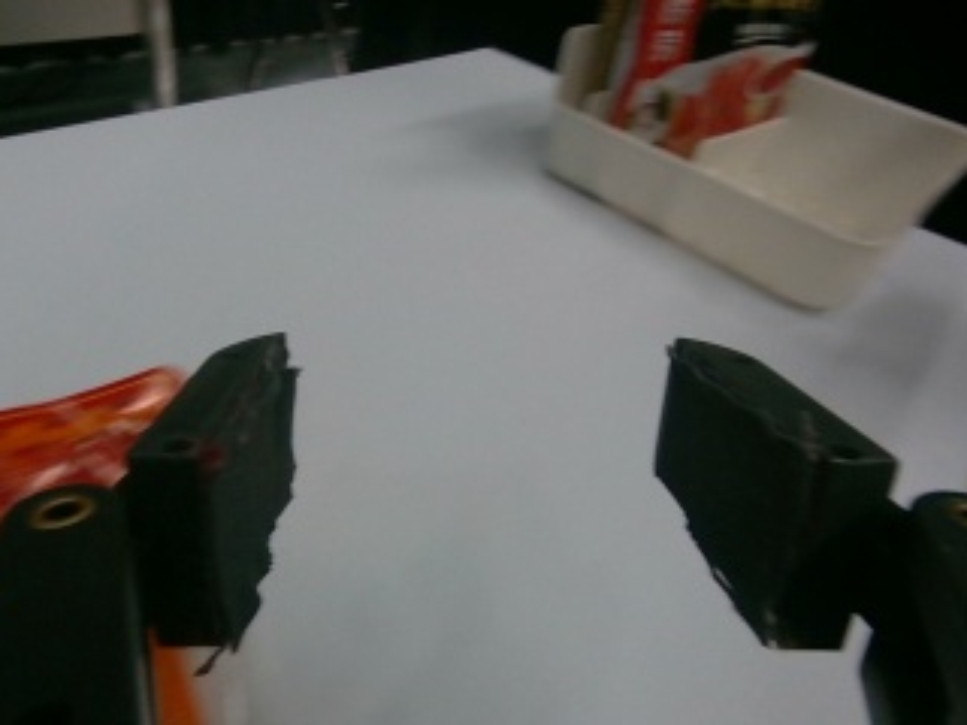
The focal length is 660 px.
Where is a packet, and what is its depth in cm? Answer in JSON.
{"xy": [711, 52], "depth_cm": 39.9}
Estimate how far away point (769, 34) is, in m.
0.399
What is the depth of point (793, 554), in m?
0.073
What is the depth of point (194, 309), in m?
0.293
